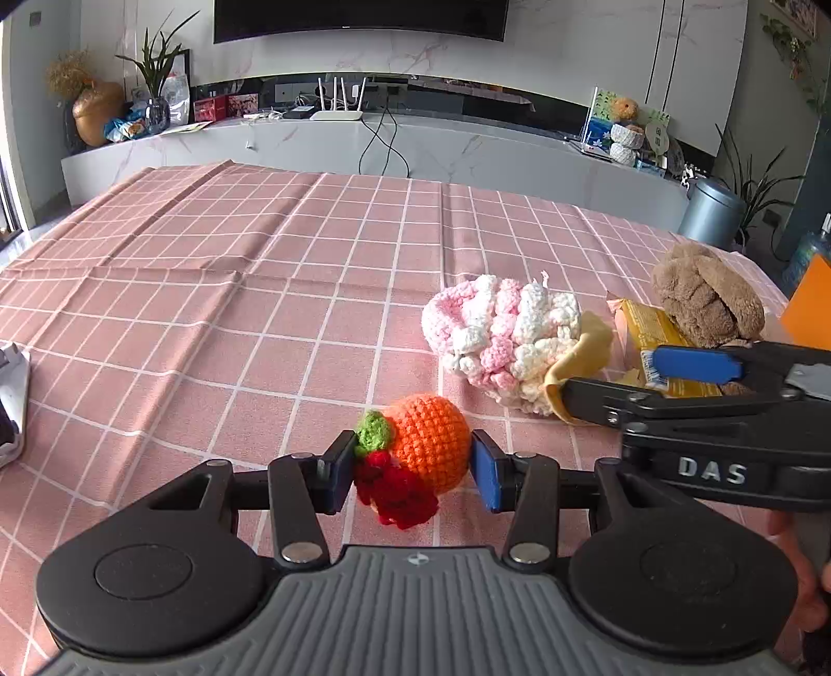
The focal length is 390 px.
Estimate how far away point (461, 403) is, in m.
0.212
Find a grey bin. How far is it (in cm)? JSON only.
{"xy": [714, 212], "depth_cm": 110.4}
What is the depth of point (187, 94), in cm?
131.0
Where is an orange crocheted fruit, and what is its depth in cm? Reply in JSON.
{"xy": [431, 442], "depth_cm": 12.9}
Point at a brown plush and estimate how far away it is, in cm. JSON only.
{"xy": [711, 303], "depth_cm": 20.2}
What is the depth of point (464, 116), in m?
1.421
